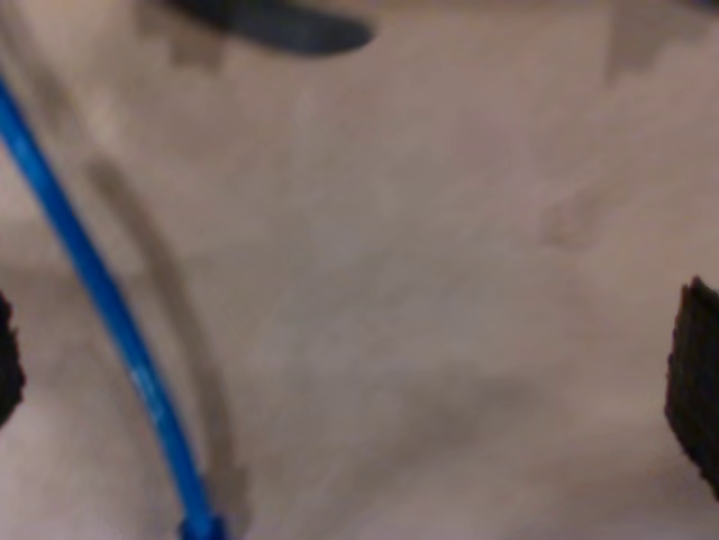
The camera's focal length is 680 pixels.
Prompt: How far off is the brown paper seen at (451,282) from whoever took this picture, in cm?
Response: 21.4 cm

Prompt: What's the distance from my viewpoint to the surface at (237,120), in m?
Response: 0.193 m

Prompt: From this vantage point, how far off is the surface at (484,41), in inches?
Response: 7.3 in

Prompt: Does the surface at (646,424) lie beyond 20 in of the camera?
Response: no

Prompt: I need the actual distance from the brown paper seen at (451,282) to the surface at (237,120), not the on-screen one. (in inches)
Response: 3.2 in

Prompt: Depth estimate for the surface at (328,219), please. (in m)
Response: 0.205 m

